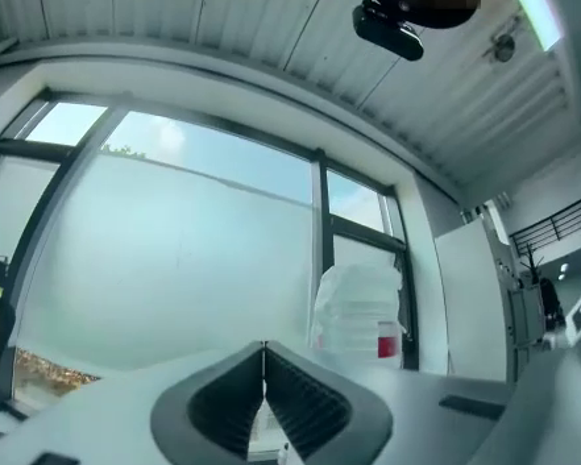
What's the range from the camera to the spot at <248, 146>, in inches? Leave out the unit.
56.4

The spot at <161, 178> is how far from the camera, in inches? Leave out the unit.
40.5

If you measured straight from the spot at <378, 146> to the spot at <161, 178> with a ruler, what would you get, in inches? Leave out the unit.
68.8

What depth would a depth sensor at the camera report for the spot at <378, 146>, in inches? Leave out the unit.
65.8

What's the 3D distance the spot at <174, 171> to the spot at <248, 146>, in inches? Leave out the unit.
23.5

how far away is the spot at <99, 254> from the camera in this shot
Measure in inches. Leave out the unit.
28.4

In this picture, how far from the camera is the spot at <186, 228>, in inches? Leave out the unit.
39.0

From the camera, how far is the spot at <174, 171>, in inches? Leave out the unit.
42.6

